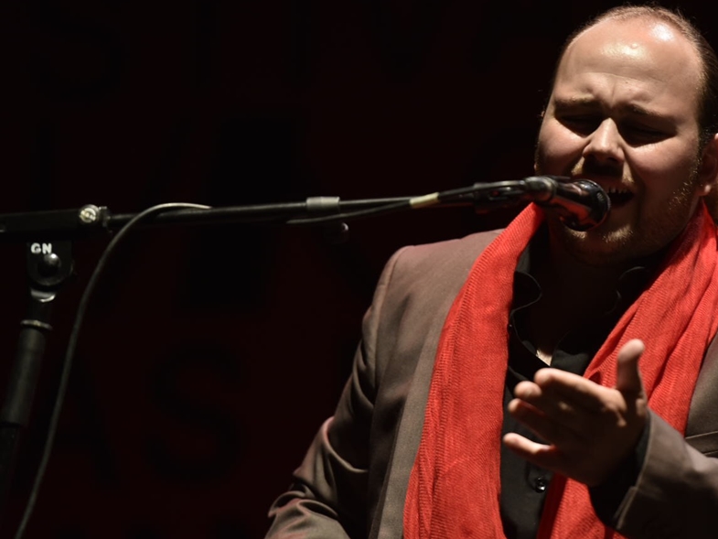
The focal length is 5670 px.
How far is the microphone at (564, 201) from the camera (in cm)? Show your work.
Opposite edges: (524, 197), (610, 206)
Physical span parallel to the image plane ≈ 7.5 cm
Span in the image = √((610 − 524)² + (206 − 197)²) = 86 px
Depth = focal length × physical span ÷ span in the image = 5670 × 7.5 ÷ 86 = 494.5 cm
